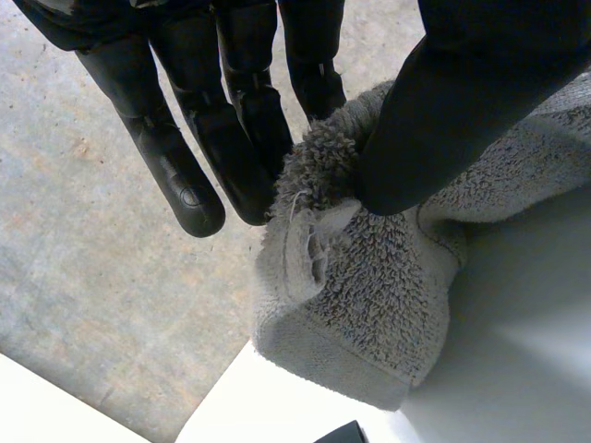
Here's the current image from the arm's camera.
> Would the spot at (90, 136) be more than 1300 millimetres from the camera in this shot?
no
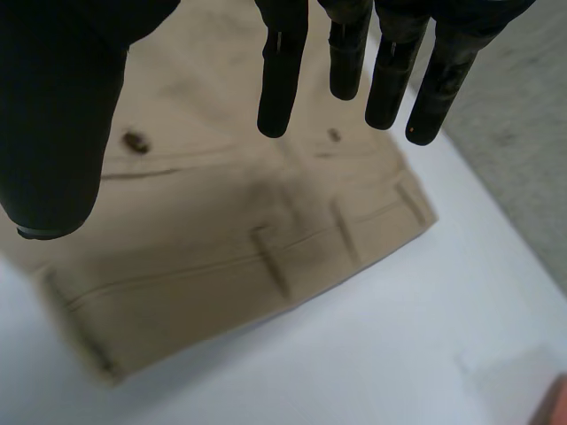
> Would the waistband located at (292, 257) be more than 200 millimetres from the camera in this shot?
yes
